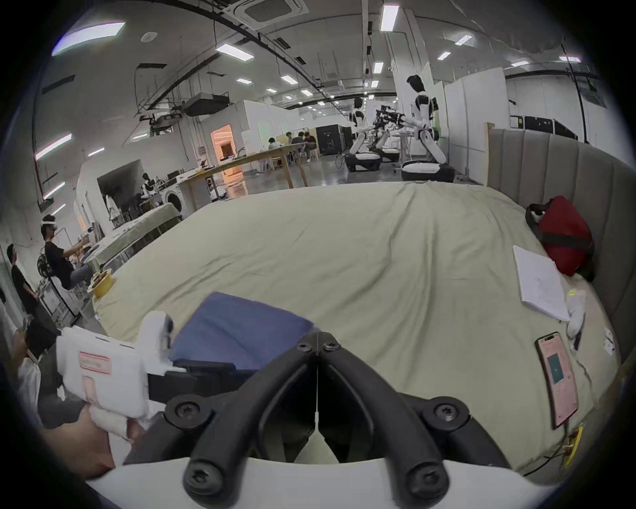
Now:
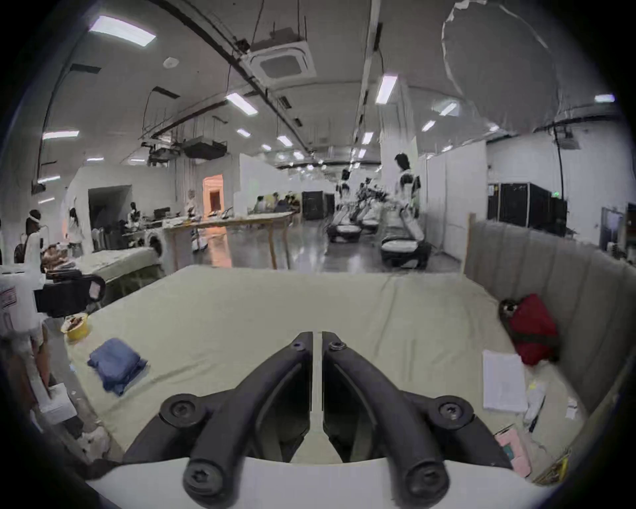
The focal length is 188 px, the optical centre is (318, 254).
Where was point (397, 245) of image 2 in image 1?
[418, 166]
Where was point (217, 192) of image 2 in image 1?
[228, 143]
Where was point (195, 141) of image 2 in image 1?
[194, 99]
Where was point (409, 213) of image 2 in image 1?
[429, 134]
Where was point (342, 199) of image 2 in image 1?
[357, 127]
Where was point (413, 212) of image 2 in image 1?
[433, 134]
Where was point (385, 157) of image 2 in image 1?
[399, 86]
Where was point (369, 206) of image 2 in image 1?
[387, 135]
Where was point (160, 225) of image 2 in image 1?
[175, 181]
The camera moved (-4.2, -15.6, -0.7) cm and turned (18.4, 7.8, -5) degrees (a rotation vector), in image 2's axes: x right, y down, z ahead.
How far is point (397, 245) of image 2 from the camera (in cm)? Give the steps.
Match in image 1: (418, 166)
Lens distortion: too large to triangulate
Estimated depth ≈ 238.3 cm
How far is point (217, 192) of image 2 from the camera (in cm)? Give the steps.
Match in image 1: (228, 143)
Lens distortion: too large to triangulate
Estimated depth ≈ 687.1 cm
